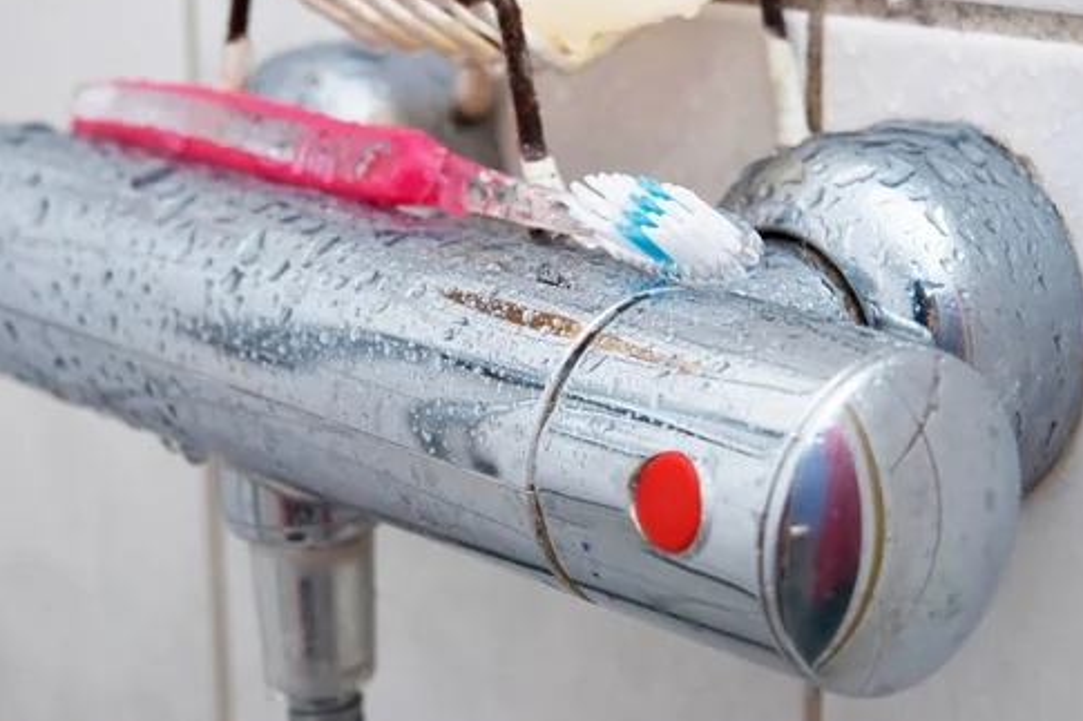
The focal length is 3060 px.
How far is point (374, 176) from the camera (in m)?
0.49
